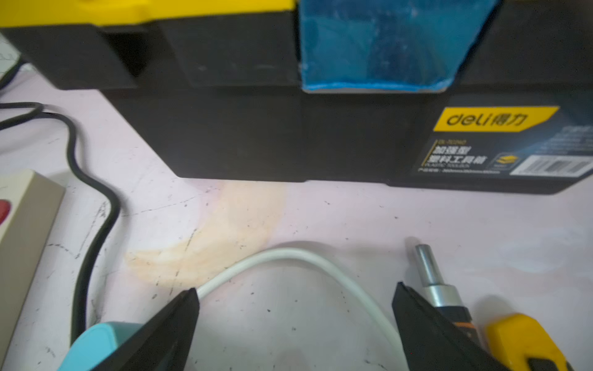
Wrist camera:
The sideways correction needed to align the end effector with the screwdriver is 0.08 meters to the right.
